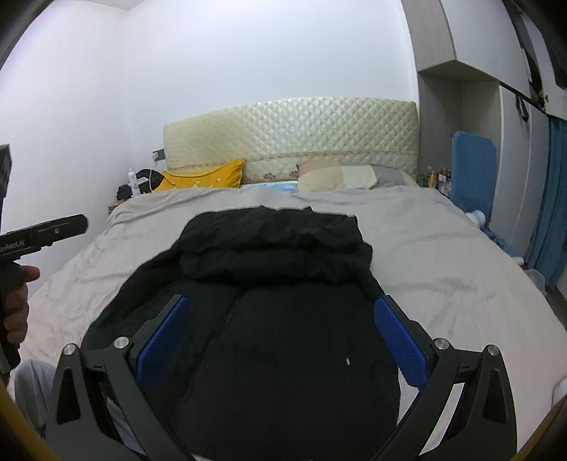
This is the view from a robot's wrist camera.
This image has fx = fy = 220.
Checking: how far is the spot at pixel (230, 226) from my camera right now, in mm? 461 mm
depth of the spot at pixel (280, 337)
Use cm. 31.1 cm
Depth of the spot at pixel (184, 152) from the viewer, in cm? 134.6 cm
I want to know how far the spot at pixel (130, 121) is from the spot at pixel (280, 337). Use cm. 201.3 cm
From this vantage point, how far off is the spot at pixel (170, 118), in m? 1.324 m
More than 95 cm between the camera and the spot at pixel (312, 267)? no
